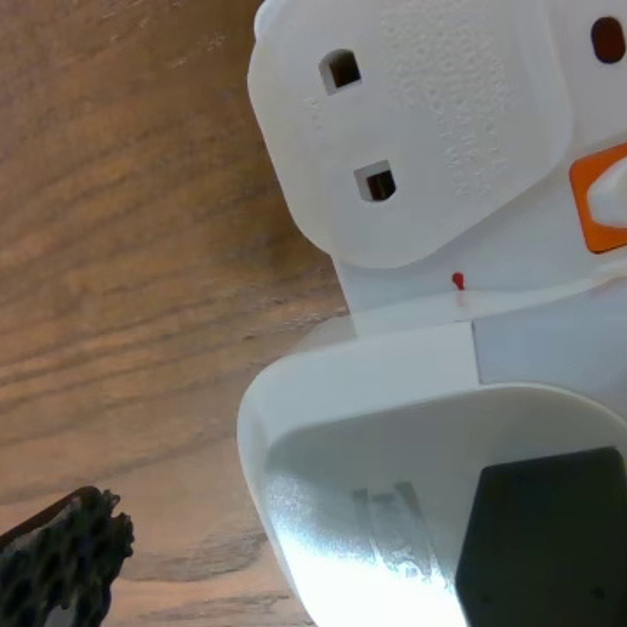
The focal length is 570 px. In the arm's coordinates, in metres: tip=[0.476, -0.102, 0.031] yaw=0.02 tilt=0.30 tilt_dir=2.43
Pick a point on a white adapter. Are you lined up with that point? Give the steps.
White adapter: at (483, 124)
Going straight down, the gripper lands at: (375, 518)
Error right in the picture ≈ 0.014 m
Error up in the picture ≈ 0.064 m
Picture right, in the arm's axes = (cos(yaw), sin(yaw)) = (cos(0.02), sin(0.02)) = (1.000, 0.020)
Picture up, in the arm's axes = (-sin(yaw), cos(yaw)) = (-0.020, 1.000)
Move = error right * picture right + error up * picture up = 0.014 * (1.000, 0.020) + 0.064 * (-0.020, 1.000) = (0.013, 0.064) m
Target = tip + move = (0.476, -0.102) + (0.013, 0.064) = (0.489, -0.038) m
Length of the move = sqrt(0.013^2 + 0.064^2) = 0.065 m
Lined up (within 0.02 m)? 0.065 >= 0.02, so no
